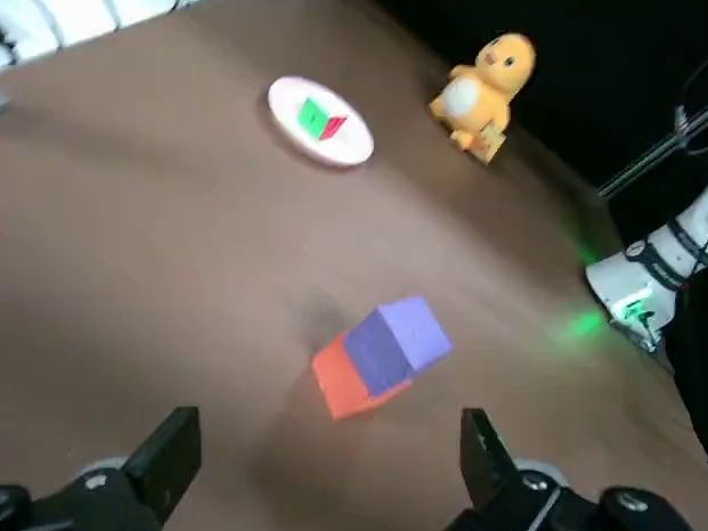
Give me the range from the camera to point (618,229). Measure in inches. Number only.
53.7
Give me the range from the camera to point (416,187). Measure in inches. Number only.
30.7
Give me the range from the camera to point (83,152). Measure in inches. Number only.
17.3
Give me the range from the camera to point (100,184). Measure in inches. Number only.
16.9
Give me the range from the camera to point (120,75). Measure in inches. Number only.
21.0
